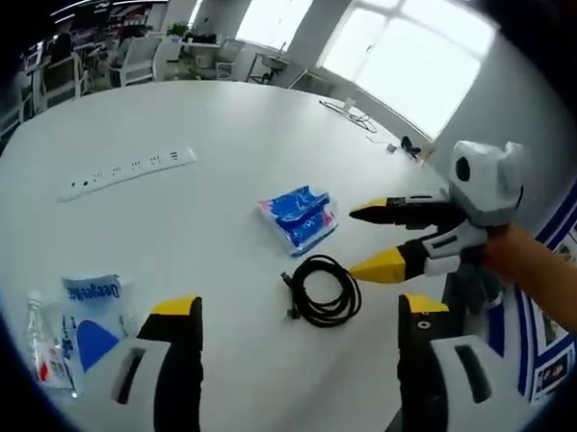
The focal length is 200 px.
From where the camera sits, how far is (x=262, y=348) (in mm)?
199

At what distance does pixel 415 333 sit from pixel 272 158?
453mm

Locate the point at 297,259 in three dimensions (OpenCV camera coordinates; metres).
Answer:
(0.013, 0.066, 0.305)

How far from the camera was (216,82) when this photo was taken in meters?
0.748

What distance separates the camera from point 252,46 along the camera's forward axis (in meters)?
2.579

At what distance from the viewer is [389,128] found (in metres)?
1.857

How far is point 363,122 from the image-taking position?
1194 millimetres

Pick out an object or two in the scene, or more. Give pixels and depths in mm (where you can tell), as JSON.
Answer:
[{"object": "small clear bottle", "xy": [39, 341]}, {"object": "blue-and-white wipes packet", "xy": [93, 313]}, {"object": "white table", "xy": [226, 124], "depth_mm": 500}, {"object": "white power strip", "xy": [129, 172], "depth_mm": 279}, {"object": "blue tissue pack", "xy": [300, 216], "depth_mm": 324}, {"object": "coiled black cable", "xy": [322, 290]}]

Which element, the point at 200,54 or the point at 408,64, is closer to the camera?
the point at 408,64

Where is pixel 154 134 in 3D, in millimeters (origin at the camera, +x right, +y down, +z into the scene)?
(-314, -185, 368)

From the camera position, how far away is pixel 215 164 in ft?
1.239

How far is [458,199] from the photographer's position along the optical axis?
151mm

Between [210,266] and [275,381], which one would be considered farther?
[210,266]

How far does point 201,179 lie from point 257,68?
302.5cm

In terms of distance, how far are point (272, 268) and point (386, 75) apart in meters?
2.398

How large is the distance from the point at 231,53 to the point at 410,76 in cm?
229.9

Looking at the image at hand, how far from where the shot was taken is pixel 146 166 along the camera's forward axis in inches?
11.94

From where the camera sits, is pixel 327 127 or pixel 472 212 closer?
pixel 472 212
